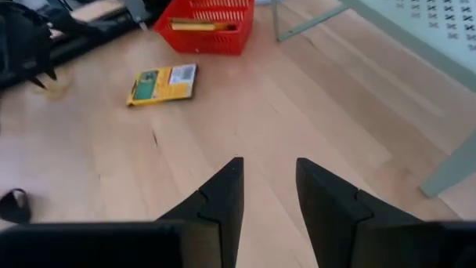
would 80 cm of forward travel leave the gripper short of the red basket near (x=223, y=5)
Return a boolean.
false
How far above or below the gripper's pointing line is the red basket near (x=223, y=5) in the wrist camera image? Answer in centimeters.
Measured in the wrist cam image, the red basket near (x=223, y=5)'s vertical distance from the end effector's aim line is 9.9 cm up.
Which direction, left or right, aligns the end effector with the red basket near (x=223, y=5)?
Relative to the gripper, the red basket near (x=223, y=5) is on the left.
